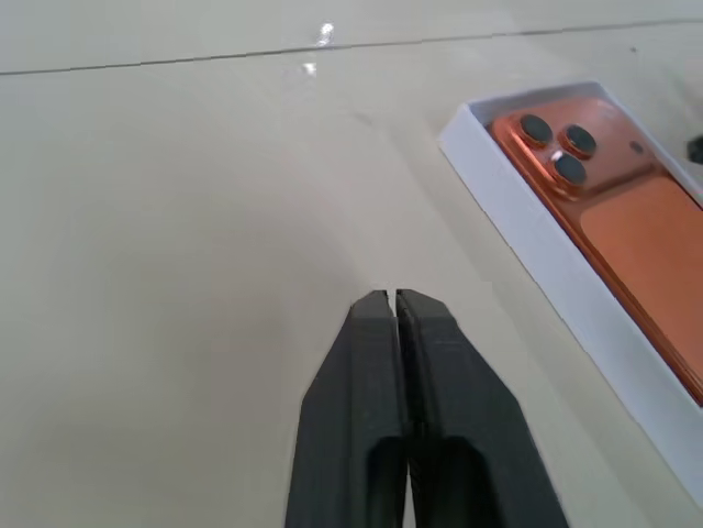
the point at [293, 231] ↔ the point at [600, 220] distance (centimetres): 11
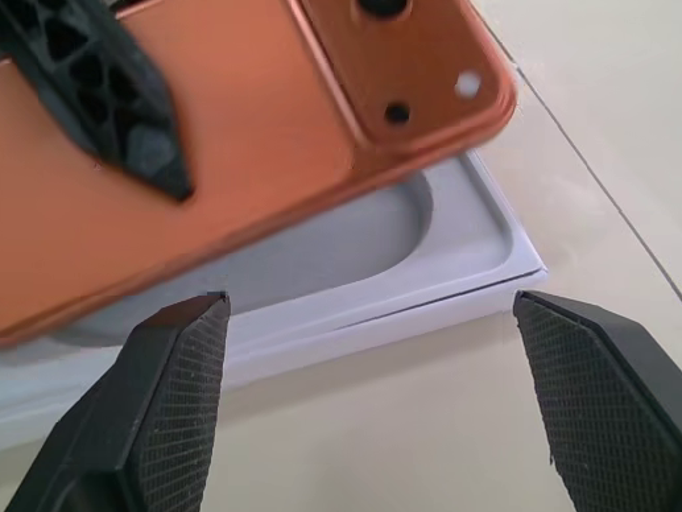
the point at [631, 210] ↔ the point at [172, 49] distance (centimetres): 18
